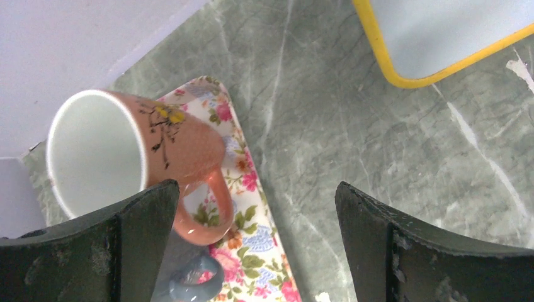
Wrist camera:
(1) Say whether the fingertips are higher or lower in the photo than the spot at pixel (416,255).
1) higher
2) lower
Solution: 1
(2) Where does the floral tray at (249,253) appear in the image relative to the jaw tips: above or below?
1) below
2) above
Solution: 1
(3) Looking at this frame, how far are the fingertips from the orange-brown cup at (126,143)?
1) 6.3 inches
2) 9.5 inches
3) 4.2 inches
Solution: 3
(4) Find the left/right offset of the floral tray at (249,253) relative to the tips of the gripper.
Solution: Left by 0.3 inches.
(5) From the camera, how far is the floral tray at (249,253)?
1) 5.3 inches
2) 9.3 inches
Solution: 2
